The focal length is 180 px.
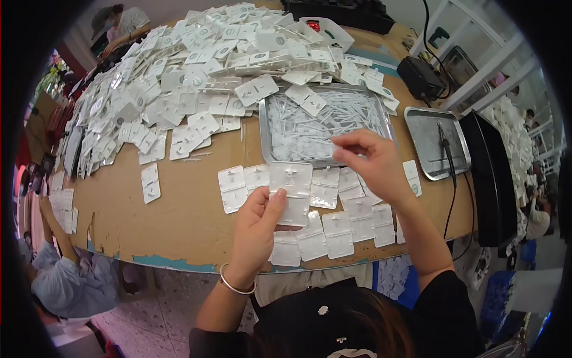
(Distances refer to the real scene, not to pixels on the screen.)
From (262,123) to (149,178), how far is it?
0.956 feet

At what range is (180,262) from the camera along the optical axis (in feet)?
0.999

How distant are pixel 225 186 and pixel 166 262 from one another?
214 millimetres

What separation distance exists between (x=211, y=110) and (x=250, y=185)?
0.646 ft

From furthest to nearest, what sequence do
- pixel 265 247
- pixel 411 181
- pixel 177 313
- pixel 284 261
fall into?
1. pixel 177 313
2. pixel 411 181
3. pixel 284 261
4. pixel 265 247

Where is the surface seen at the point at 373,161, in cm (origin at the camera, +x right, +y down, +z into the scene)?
(10.0, -4.5, 21.1)

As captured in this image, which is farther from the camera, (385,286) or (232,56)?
(385,286)

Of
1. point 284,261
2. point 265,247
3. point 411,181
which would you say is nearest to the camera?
point 265,247

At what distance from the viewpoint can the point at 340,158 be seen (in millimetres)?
238

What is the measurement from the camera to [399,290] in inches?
41.66

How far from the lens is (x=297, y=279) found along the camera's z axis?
0.441 m

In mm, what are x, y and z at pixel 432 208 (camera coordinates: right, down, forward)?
(355, 28, 370)

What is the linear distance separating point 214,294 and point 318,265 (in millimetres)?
192

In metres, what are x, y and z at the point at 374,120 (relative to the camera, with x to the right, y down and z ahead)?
(0.198, -0.189, 0.391)

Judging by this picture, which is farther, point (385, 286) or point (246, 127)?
point (385, 286)

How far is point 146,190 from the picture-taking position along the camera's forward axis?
320 millimetres

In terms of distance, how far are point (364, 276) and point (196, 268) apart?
0.430 metres

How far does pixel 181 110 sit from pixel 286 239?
368 mm

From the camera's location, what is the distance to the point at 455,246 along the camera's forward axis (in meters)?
1.247

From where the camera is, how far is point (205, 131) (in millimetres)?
337

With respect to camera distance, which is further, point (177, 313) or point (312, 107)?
point (177, 313)

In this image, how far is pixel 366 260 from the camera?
338 millimetres

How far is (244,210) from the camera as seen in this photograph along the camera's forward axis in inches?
8.76
